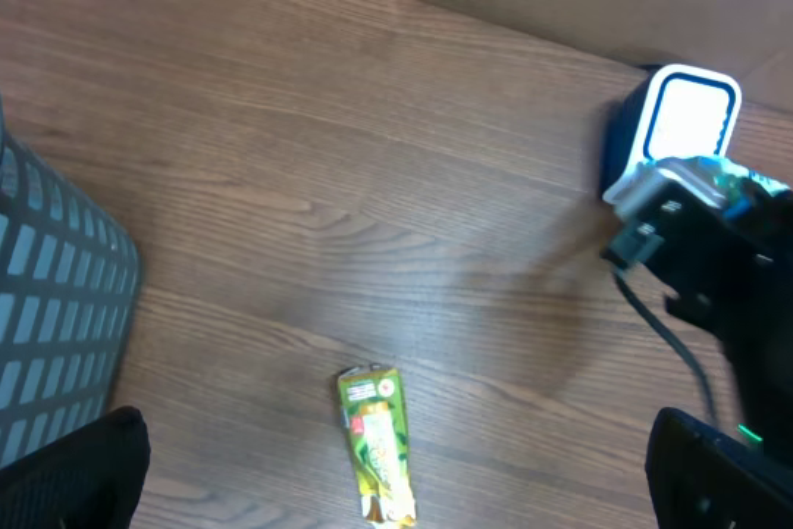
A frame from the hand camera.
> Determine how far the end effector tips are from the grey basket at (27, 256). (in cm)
approximately 24.7 cm
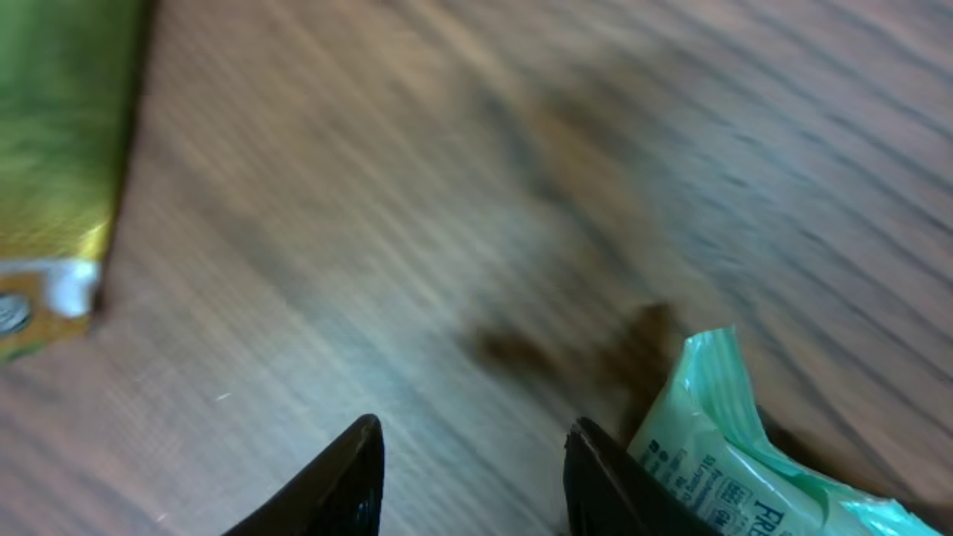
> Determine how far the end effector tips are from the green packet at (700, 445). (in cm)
approximately 4.6 cm
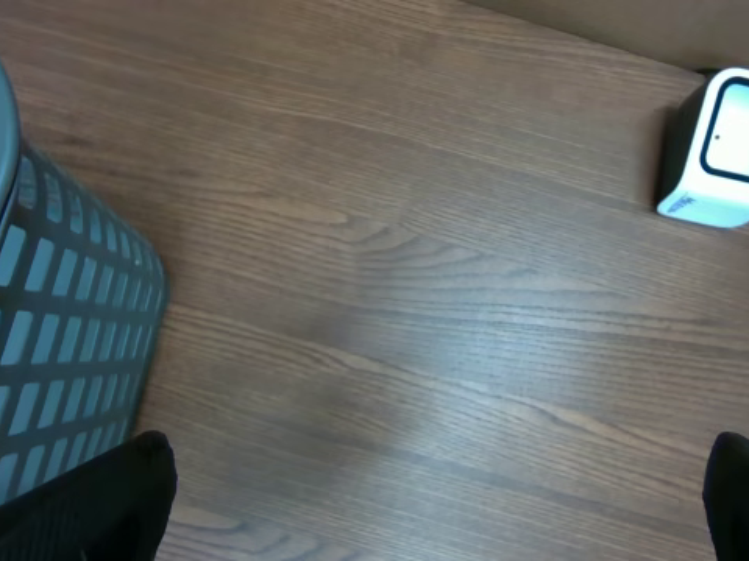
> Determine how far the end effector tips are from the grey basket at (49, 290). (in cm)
approximately 25.2 cm
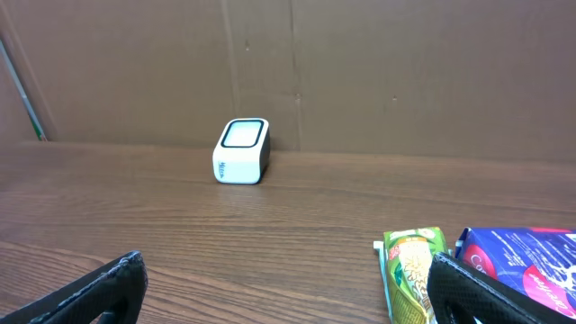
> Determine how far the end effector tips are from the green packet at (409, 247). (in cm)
approximately 19.9 cm
